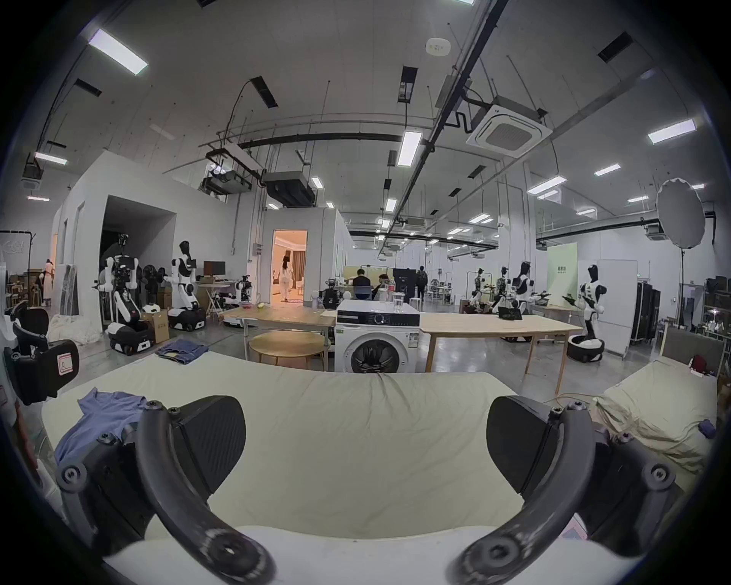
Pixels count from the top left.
What's the depth to the point at x=229, y=164? Answer: approximately 4.4 m
Quick one: depth of the point at x=547, y=332? Answer: approximately 1.4 m
Roughly how far is the point at x=503, y=218 from the point at x=270, y=117 in the actual scene? Answer: approximately 7.4 m
